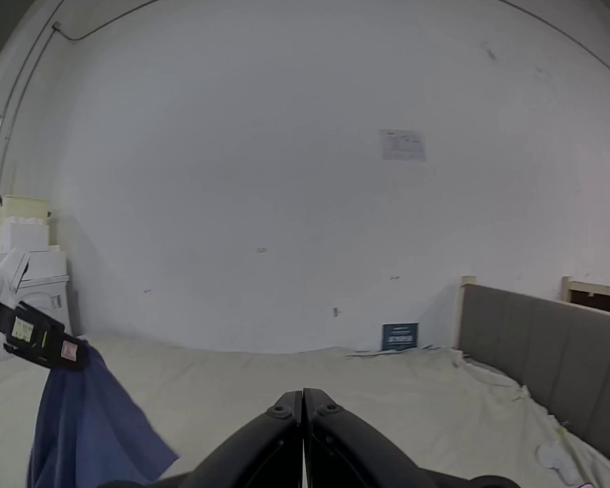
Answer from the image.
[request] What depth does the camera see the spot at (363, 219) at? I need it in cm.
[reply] Approximately 117.0cm.
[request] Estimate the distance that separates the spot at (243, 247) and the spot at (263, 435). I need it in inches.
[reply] That's roughly 45.9in.
